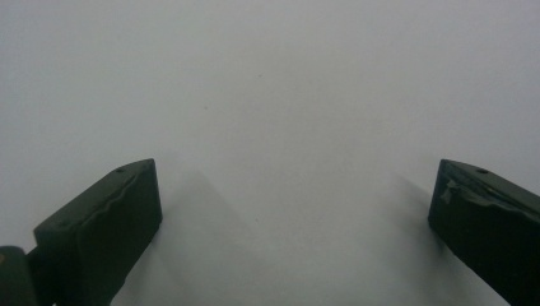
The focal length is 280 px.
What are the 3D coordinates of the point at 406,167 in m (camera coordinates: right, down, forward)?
(0.053, 0.006, 0.107)

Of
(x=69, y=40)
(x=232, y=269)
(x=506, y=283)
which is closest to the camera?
(x=506, y=283)

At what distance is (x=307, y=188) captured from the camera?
0.338 ft

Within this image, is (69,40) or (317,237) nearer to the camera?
(317,237)

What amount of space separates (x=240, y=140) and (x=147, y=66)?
2.37 inches

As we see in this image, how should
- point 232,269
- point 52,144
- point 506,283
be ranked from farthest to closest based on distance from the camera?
1. point 52,144
2. point 232,269
3. point 506,283

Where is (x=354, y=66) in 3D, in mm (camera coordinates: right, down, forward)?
(40, -40, 129)

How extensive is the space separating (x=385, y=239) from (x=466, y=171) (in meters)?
0.036

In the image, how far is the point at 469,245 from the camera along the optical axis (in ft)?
0.232

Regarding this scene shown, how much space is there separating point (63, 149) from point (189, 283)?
0.246ft

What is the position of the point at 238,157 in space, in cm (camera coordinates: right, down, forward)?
(-1.2, 0.2, 10.9)

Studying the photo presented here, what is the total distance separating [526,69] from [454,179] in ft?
0.322

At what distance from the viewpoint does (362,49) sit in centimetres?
13.4

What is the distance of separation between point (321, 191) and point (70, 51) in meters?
0.136

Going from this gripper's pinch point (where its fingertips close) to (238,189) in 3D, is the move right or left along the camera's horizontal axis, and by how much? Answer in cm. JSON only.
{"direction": "left", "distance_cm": 2.0}

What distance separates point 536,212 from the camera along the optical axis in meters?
0.057

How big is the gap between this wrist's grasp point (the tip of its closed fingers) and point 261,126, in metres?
0.021

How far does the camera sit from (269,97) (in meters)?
0.121

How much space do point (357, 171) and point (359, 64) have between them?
5.5 centimetres

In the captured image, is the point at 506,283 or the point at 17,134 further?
the point at 17,134

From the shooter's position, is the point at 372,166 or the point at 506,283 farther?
the point at 372,166

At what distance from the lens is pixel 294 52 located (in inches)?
5.23

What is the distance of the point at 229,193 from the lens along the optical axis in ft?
0.337

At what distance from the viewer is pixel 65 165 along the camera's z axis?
0.108 meters

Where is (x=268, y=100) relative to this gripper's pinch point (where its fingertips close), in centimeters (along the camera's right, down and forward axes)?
(-0.9, -2.9, 0.8)

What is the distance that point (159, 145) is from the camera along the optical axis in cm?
11.1

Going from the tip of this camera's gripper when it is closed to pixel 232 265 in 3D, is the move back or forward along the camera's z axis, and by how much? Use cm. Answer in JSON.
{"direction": "back", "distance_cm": 2.0}
